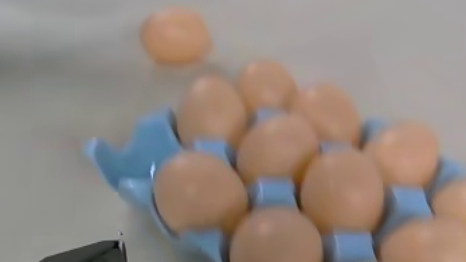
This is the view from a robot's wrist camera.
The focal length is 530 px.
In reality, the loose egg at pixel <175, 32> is 0.049 meters wide.
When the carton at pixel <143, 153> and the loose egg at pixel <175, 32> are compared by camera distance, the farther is the loose egg.
